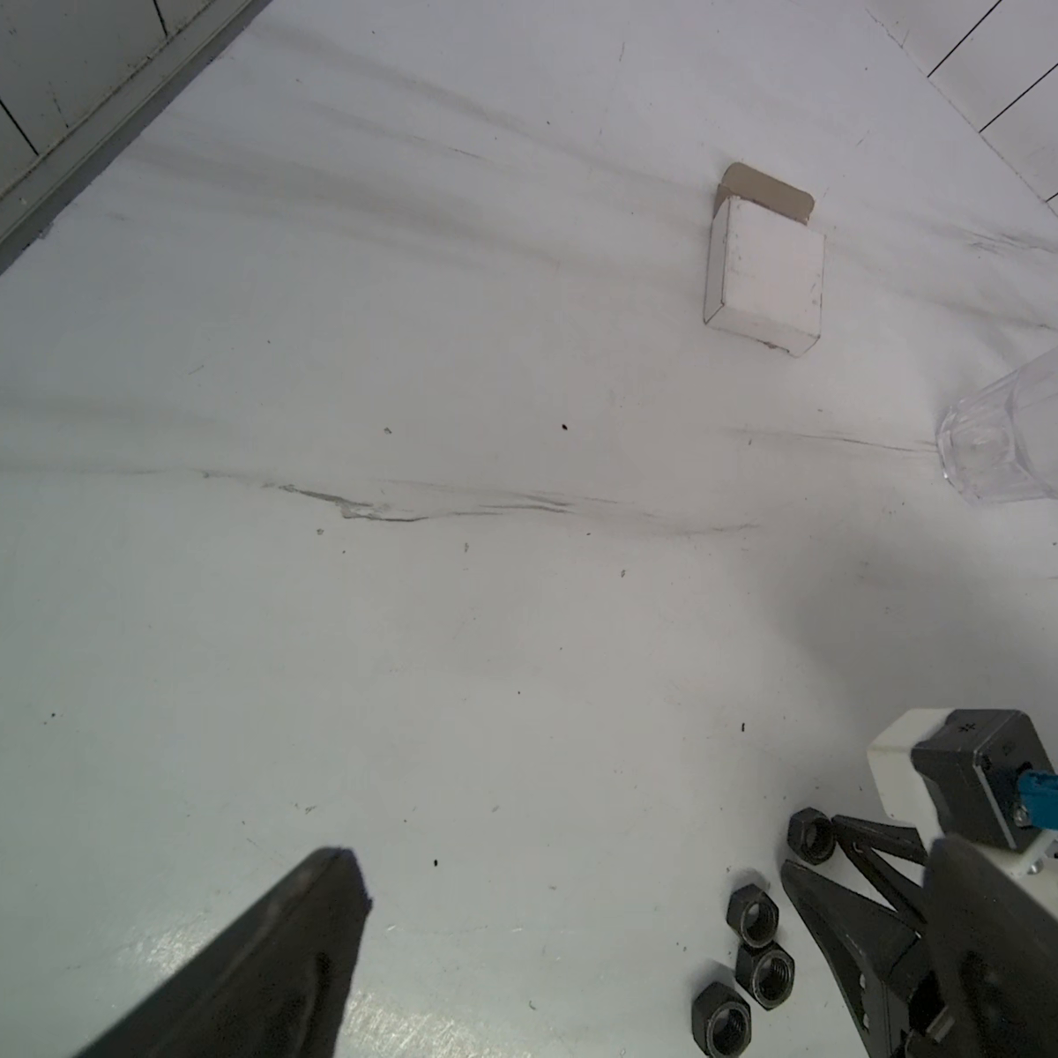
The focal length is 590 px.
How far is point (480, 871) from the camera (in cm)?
24.1
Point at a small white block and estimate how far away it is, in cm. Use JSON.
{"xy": [763, 251], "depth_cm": 31.4}
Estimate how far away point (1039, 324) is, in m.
0.425
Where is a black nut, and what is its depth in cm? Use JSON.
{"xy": [711, 1019], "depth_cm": 25.6}
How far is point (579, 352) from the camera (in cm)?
28.7
